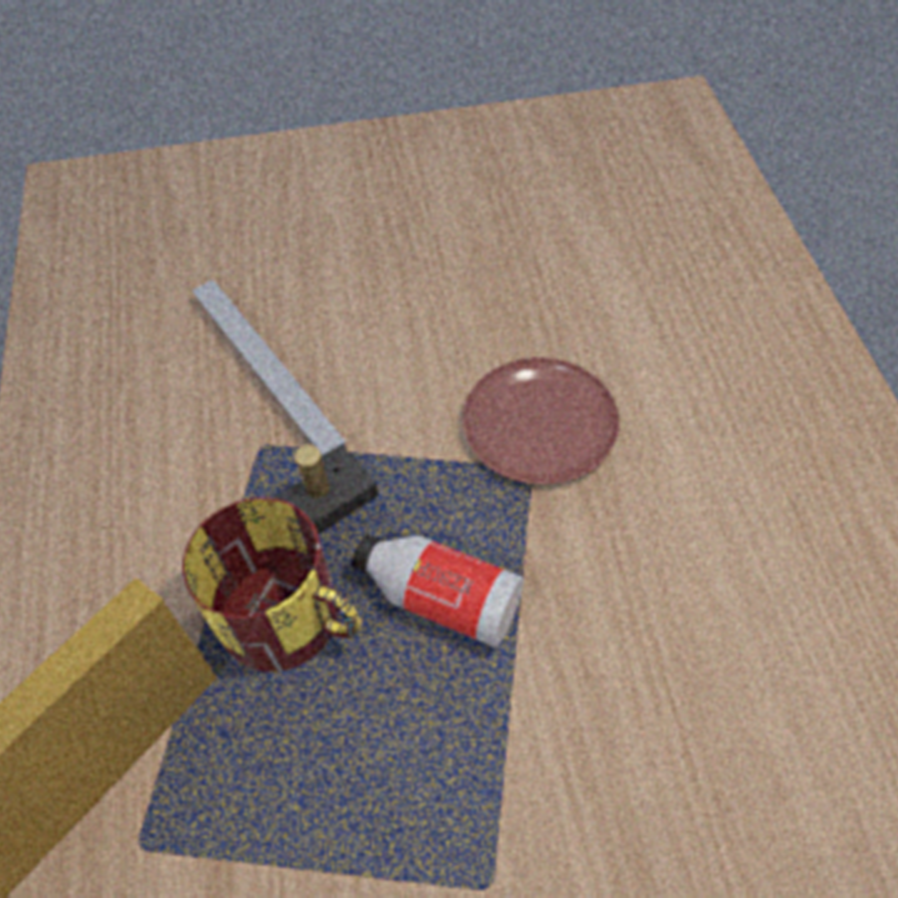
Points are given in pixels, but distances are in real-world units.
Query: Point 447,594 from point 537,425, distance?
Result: 21.4 centimetres.
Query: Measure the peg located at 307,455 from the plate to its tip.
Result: 5.1 centimetres.
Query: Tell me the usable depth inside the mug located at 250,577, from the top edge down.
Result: 10.1 centimetres.
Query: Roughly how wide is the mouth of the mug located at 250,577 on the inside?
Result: 9.3 centimetres.
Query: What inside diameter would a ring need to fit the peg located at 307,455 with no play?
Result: 2.0 centimetres.
